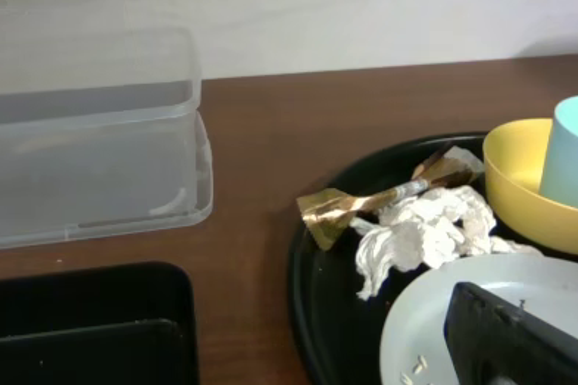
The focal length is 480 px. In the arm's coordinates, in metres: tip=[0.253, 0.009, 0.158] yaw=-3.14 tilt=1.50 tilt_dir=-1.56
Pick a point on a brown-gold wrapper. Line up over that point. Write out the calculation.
Brown-gold wrapper: at (450, 168)
Spot straight below the gripper: below the picture
Offset right in the picture ≈ 0.172 m
Offset up in the picture ≈ 0.250 m
Picture right, in the arm's axes = (cos(yaw), sin(yaw)) = (cos(-3.14), sin(-3.14)) = (-1.000, -0.002)
Picture up, in the arm's axes = (-sin(yaw), cos(yaw)) = (0.002, -1.000)
Move = offset right * picture right + offset up * picture up = 0.172 * (-1.000, -0.002) + 0.250 * (0.002, -1.000) = (-0.171, -0.250) m
New position = tip + move = (0.253, 0.009) + (-0.171, -0.250) = (0.082, -0.241) m
Length of the move = sqrt((-0.171)^2 + (-0.250)^2) = 0.303 m
Lined up to begin with (within 0.02 m)? 0.303 >= 0.02, so no
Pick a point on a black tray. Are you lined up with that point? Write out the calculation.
Black tray: at (337, 319)
Spot straight below the gripper: below the picture
Offset right in the picture ≈ 0.060 m
Offset up in the picture ≈ 0.131 m
Picture right, in the arm's axes = (cos(yaw), sin(yaw)) = (cos(-3.14), sin(-3.14)) = (-1.000, -0.002)
Picture up, in the arm's axes = (-sin(yaw), cos(yaw)) = (0.002, -1.000)
Move = offset right * picture right + offset up * picture up = 0.060 * (-1.000, -0.002) + 0.131 * (0.002, -1.000) = (-0.060, -0.131) m
New position = tip + move = (0.253, 0.009) + (-0.060, -0.131) = (0.193, -0.122) m
Length of the move = sqrt((-0.060)^2 + (-0.131)^2) = 0.144 m
Lined up (within 0.02 m)? 0.144 >= 0.02, so no
